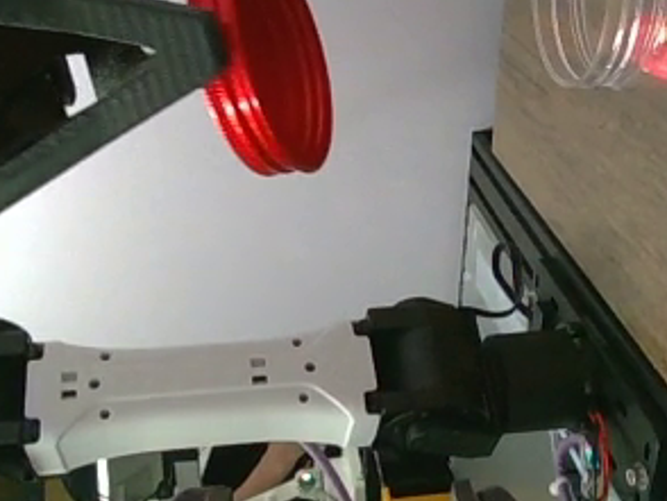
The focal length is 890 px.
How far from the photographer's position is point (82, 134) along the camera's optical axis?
0.698 feet

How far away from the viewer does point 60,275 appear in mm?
827

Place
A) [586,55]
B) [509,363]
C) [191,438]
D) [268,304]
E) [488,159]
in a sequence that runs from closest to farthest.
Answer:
[586,55], [191,438], [509,363], [488,159], [268,304]

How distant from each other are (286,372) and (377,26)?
1.204 feet

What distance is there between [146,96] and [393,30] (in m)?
0.578

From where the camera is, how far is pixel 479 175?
2.645 feet

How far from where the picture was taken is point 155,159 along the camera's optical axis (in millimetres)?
786

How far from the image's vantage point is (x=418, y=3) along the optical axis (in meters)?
0.749

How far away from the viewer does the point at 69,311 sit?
0.851m

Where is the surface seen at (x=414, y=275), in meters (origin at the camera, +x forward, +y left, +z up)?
(0.896, -0.081, -0.024)

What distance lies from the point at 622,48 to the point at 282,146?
10.2cm

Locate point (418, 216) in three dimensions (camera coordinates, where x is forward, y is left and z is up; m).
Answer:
(0.859, -0.082, 0.034)

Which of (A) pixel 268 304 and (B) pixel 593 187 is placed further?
(A) pixel 268 304

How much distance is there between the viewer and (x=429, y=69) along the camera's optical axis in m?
0.781

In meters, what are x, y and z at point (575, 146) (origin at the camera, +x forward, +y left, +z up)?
(0.574, -0.157, 0.068)

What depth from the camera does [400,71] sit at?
2.555 feet

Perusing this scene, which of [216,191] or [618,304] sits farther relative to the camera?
[216,191]

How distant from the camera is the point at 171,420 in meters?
0.490

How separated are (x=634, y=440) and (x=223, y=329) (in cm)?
48.8

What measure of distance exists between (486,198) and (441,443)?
0.314 metres

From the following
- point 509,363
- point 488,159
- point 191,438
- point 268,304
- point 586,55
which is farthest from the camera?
point 268,304

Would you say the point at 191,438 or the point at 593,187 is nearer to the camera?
the point at 191,438
